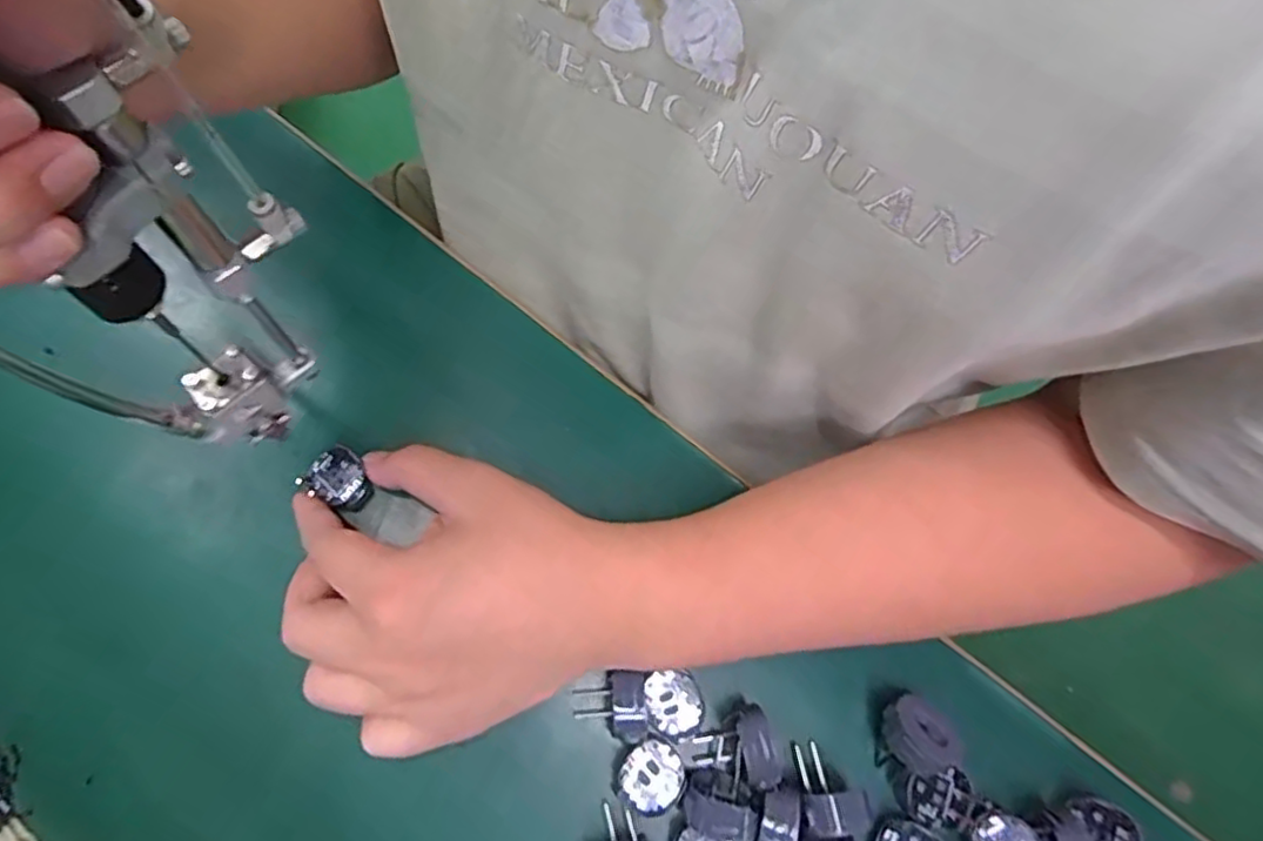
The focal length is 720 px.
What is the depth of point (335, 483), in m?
0.331
